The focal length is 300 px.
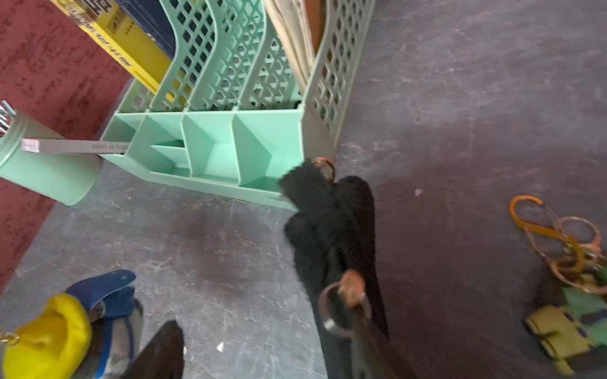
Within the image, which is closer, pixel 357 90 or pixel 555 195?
pixel 555 195

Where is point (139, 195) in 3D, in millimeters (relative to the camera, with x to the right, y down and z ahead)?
(-267, 10, 456)

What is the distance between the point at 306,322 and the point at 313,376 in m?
0.039

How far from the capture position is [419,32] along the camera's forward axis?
36.6cm

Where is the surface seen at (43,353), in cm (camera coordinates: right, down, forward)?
(-15.0, 8.9, 15.9)

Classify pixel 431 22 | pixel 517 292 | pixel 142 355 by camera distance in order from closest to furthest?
1. pixel 142 355
2. pixel 517 292
3. pixel 431 22

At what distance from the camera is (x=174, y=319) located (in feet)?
1.114

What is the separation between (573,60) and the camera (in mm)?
291

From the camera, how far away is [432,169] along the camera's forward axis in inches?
11.78

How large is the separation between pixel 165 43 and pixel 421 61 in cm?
34.6

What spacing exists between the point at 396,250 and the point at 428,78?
17.9cm

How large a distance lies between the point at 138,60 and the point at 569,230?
491mm

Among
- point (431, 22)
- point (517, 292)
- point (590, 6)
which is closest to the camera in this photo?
point (517, 292)

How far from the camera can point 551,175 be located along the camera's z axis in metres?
0.264

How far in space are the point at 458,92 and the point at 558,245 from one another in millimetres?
150

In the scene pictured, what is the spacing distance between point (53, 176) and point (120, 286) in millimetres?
409

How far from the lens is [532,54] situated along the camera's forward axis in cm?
30.6

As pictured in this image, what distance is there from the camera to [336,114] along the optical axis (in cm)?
34.2

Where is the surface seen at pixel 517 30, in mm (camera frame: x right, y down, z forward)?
(211, -150, 322)

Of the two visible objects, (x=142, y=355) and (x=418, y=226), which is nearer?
(x=142, y=355)

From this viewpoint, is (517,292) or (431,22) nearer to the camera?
(517,292)

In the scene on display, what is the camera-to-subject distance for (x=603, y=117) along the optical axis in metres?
0.266

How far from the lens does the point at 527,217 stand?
259 millimetres
